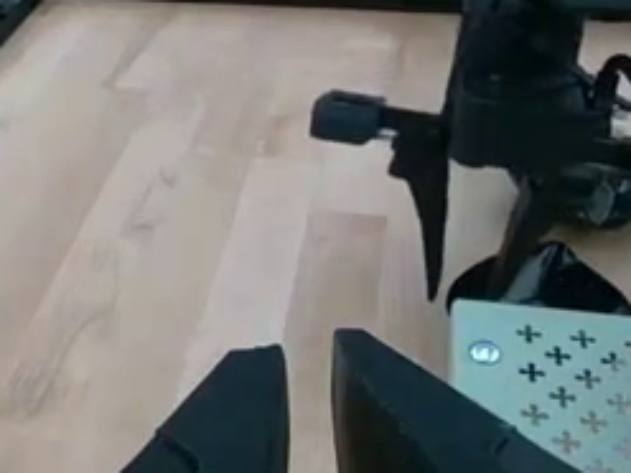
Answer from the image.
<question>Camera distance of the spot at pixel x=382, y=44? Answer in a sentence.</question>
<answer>Seen from the camera, the spot at pixel x=382, y=44 lies at a depth of 692 millimeters.</answer>
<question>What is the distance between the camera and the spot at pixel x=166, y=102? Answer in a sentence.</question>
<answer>The spot at pixel x=166, y=102 is at a depth of 624 millimeters.</answer>
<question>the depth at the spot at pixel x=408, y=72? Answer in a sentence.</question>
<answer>The estimated depth of the spot at pixel x=408, y=72 from the camera is 656 millimeters.</answer>
